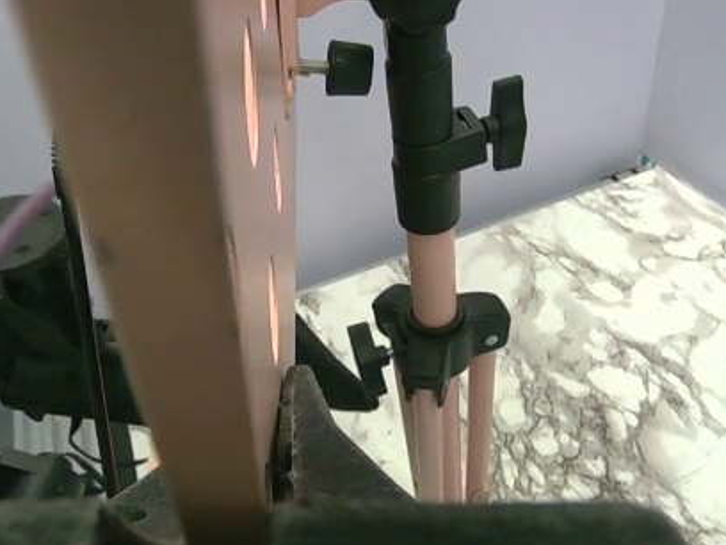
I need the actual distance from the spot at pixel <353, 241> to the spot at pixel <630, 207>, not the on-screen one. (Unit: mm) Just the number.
333

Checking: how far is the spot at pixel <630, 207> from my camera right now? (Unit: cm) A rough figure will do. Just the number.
85

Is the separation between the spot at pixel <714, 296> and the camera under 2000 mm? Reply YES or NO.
YES

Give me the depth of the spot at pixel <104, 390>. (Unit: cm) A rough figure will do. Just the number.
34

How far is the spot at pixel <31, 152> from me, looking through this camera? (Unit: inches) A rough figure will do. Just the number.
25

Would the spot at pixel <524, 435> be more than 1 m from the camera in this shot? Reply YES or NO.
NO

